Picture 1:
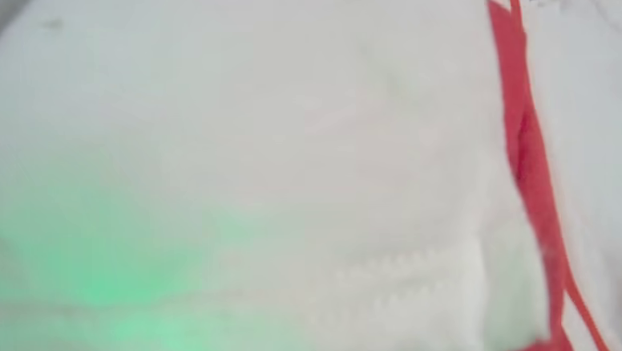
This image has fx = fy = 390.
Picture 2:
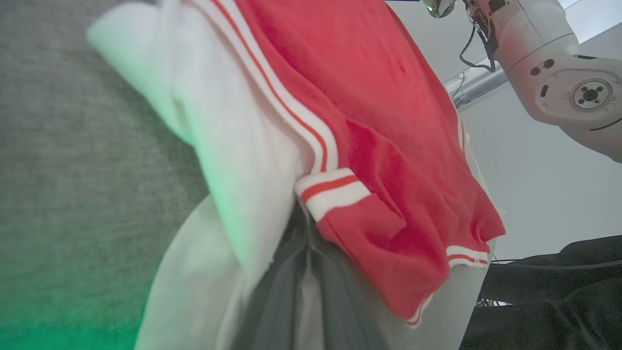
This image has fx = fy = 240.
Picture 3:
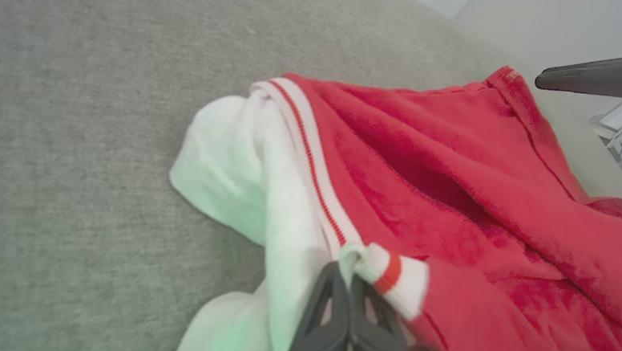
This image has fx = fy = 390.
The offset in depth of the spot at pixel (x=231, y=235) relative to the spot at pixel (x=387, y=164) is -36 mm.
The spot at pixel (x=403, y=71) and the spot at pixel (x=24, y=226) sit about 223 mm from each other.
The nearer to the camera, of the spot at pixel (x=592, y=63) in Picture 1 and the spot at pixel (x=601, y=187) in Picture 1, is the spot at pixel (x=601, y=187) in Picture 1.
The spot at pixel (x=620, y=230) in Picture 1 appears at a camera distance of 124 mm.
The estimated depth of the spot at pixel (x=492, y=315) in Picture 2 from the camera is 480 mm.
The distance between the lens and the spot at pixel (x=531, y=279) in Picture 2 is 546 mm.
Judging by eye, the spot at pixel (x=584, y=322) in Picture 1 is 109 mm from the camera.
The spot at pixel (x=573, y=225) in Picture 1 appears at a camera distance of 123 mm.
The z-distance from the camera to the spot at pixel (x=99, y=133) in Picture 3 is 142 mm.
